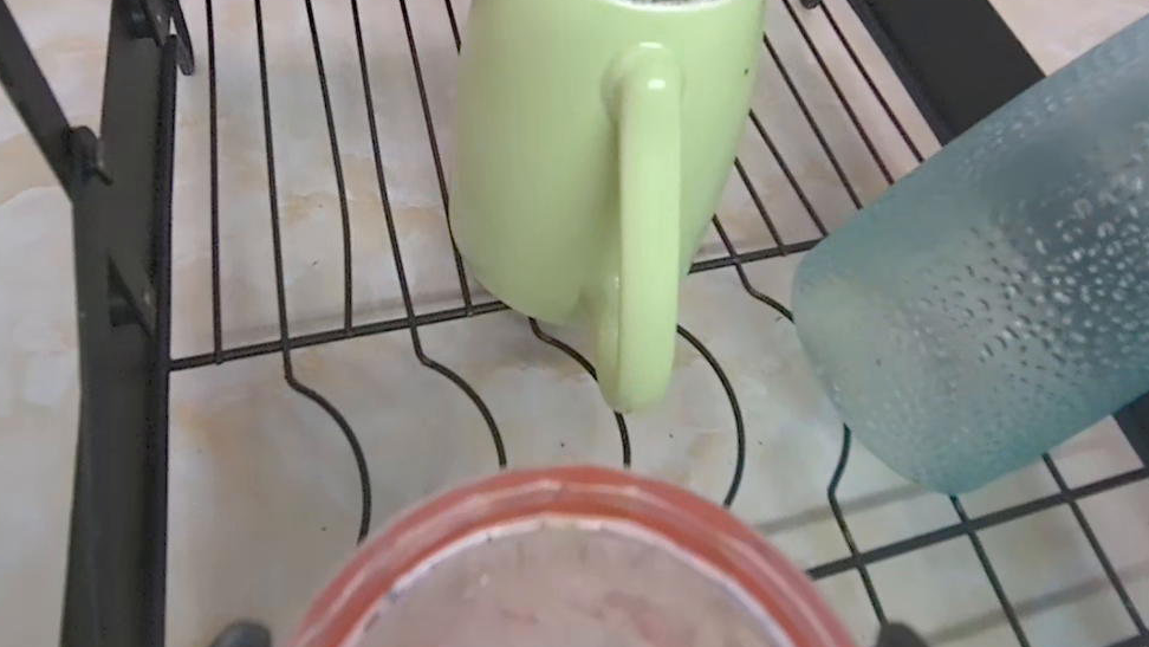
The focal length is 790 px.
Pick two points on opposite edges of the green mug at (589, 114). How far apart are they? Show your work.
Real size ≈ 7.0 cm
Endpoints: (459, 78), (734, 155)
Size in pixels = sqrt((734 - 459)^2 + (155 - 78)^2) = 286 px
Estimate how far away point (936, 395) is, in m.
0.201
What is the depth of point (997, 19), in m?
0.274
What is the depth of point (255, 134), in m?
0.292
